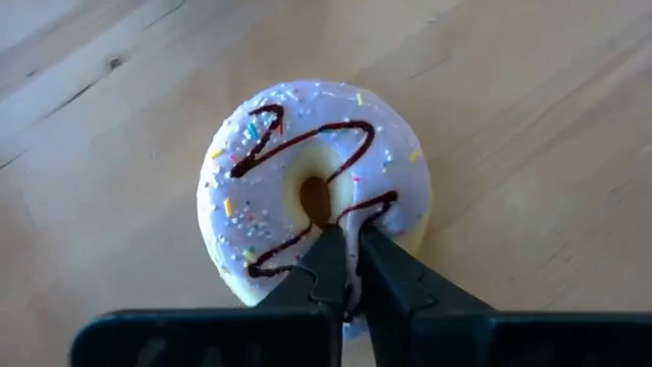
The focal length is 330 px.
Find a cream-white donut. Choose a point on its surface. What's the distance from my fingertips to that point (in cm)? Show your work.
Where the fingertips would meet: pixel (359, 244), depth ~ 11.0 cm
Cream-white donut: pixel (316, 127), depth ~ 9.8 cm
Forward = object depth - fingertip depth = 9.8 - 11.0 = -1.2 cm
Right of the fingertips ~ -1.4 cm
Down from the fingertips ~ -3.7 cm
Distance = sqrt(forward**2 + right**2 + down**2) = sqrt((-1.2)**2 + (-1.4)**2 + (-3.7)**2) = 4.1 cm
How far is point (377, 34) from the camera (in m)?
0.13
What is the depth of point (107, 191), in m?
0.13
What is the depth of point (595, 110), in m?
0.12
